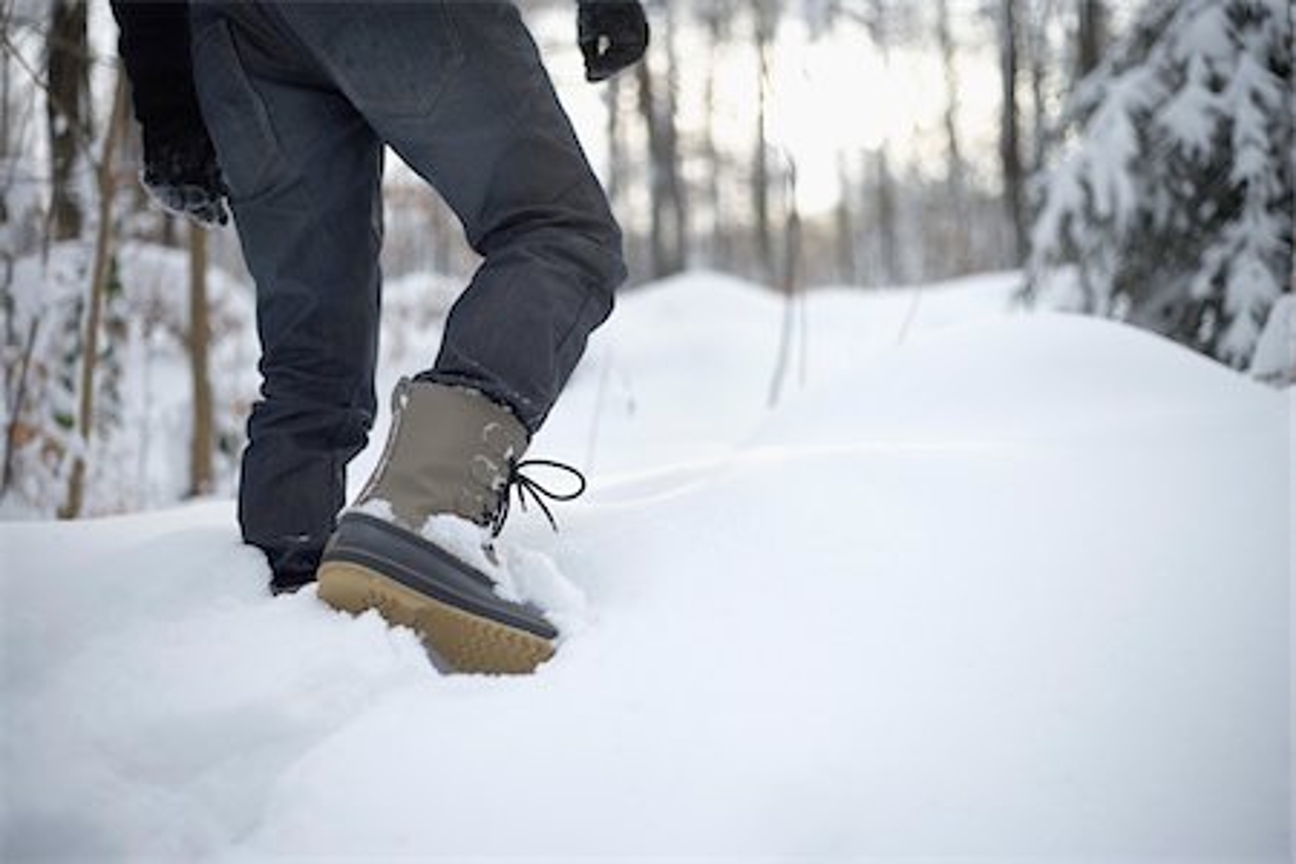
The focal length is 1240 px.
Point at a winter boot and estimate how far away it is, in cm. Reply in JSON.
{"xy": [419, 554], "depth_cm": 127.3}
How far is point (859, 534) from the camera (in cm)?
144.1
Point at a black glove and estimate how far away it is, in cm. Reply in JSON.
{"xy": [185, 174], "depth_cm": 166.2}
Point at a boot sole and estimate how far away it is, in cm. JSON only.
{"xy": [433, 623], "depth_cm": 128.0}
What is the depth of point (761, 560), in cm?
141.2
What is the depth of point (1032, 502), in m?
1.482
